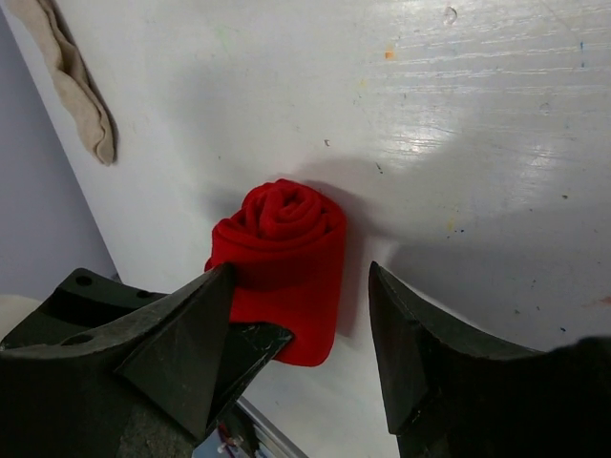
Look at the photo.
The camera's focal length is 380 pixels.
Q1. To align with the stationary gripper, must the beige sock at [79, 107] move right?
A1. Yes

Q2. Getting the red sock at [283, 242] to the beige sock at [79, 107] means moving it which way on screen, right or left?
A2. Left

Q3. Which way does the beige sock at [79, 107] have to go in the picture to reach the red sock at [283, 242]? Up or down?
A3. Down

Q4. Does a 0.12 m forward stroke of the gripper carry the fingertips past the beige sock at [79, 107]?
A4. No

